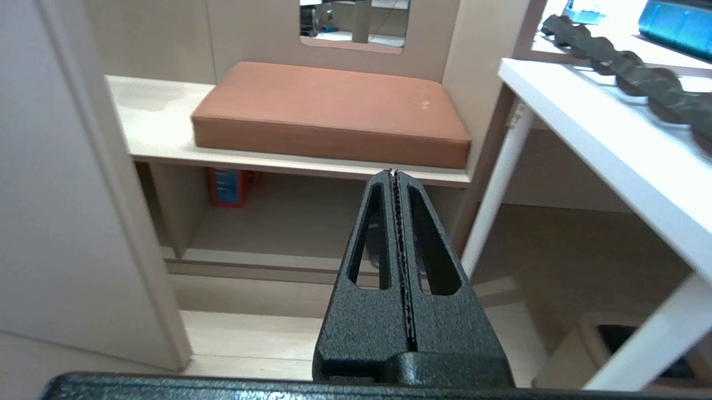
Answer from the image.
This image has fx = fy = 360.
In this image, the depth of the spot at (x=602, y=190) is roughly 5.3 feet.
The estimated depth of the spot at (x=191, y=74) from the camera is 4.0 feet.
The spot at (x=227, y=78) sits 3.5 feet from the camera.
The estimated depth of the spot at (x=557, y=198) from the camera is 5.3 feet.
